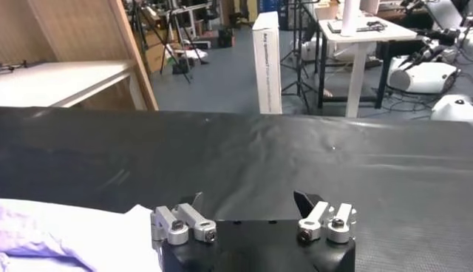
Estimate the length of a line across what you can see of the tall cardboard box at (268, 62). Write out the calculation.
Real size ≈ 10.9 cm
Edge pixels: (255, 63), (279, 62)
Size in pixels = sqrt((279 - 255)^2 + (63 - 62)^2) = 24 px
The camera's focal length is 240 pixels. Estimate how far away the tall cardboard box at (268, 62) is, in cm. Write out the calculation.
Depth = focal length * real size / size in pixels = 240 * 10.9 / 24 = 109.0 cm
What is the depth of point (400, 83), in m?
2.328
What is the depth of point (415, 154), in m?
0.394
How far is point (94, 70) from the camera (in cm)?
116.9
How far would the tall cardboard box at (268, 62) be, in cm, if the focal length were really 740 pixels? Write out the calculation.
Depth = focal length * real size / size in pixels = 740 * 10.9 / 24 = 336.1 cm
